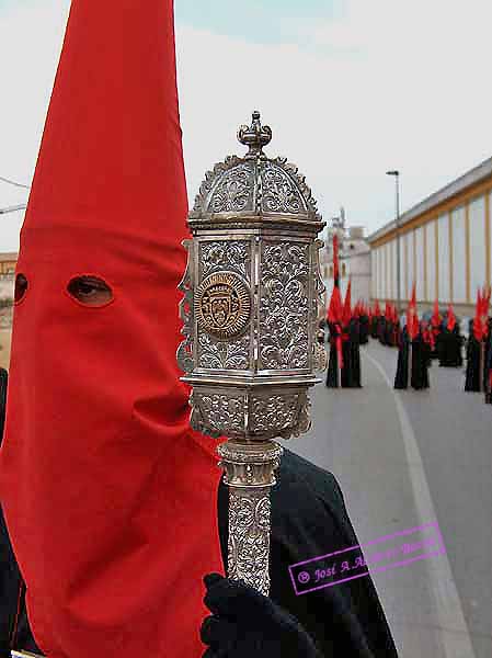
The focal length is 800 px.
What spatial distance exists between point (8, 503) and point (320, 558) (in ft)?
2.43

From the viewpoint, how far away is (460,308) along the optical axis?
25.6 m

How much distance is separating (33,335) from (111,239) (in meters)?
0.22

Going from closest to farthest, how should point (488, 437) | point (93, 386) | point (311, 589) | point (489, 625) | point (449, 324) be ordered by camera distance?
point (93, 386) → point (311, 589) → point (489, 625) → point (488, 437) → point (449, 324)

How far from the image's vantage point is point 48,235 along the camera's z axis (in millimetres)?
1467

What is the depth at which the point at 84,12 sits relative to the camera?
5.15 feet

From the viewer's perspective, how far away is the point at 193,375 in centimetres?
114

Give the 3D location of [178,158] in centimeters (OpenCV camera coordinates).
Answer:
(-13, -34, 159)

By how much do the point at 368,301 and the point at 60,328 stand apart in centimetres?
5031

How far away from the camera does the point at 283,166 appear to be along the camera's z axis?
1138mm

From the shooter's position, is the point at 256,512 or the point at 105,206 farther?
the point at 105,206

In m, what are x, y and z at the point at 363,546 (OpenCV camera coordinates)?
(0.71, 1.32, 4.89)

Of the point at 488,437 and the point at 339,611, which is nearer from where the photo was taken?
the point at 339,611

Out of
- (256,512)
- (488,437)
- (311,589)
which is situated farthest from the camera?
(488,437)

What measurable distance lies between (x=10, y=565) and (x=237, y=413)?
1.11 meters

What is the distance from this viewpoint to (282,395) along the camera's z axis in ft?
3.66

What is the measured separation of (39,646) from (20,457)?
1.19ft

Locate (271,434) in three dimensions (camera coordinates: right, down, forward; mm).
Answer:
(36, 150, 1138)

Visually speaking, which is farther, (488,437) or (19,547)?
(488,437)

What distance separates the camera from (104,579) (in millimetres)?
1433

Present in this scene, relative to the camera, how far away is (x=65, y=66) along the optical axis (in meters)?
1.57

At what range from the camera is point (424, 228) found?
106ft

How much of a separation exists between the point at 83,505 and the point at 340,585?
0.73 m
